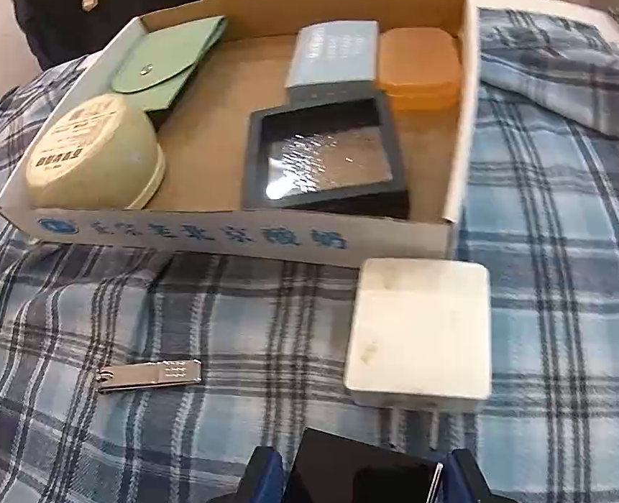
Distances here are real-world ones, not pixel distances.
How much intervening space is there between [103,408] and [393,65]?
0.213 metres

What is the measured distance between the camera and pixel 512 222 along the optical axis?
0.574 feet

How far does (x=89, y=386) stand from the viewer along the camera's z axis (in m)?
0.174

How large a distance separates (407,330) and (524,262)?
0.213 ft

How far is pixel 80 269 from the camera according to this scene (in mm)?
217

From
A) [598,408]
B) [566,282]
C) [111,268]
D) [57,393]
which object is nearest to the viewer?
[598,408]

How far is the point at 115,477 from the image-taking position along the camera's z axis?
14.9cm

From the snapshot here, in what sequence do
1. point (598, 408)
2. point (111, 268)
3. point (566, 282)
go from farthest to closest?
point (111, 268), point (566, 282), point (598, 408)

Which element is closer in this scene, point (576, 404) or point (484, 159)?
point (576, 404)

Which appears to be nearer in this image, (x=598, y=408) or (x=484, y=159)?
(x=598, y=408)

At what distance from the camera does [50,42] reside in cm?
117.8

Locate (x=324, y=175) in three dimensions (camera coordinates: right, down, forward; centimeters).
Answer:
(0.6, -3.4, 19.4)

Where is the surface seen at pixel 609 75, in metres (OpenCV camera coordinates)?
(0.155, -0.106, 0.187)

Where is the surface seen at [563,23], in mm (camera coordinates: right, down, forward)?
(176, -182, 259)

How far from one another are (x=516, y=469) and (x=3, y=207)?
0.276 metres

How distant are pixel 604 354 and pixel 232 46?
11.51 inches

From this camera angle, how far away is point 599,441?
11.8 centimetres

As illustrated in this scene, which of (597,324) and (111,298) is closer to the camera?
(597,324)

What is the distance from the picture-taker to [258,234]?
0.545 ft

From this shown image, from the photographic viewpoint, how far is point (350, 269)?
0.576 ft

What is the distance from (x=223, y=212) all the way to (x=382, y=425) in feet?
0.307

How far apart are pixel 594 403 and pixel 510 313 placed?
0.047 m

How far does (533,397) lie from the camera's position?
133 mm
